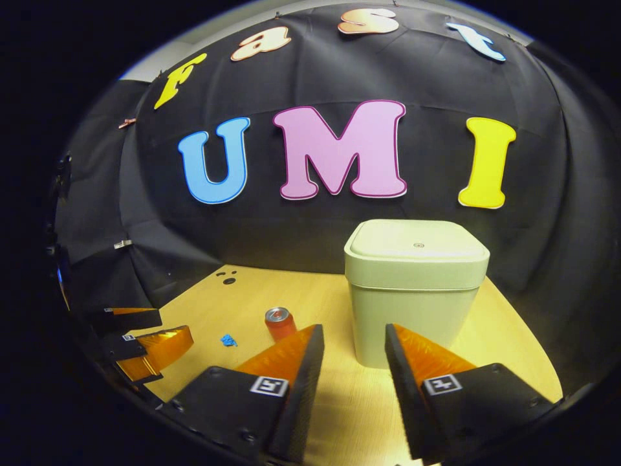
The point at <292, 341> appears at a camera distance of 119 mm.
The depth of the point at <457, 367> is 62 mm.
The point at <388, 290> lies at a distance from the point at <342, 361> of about 258 mm.
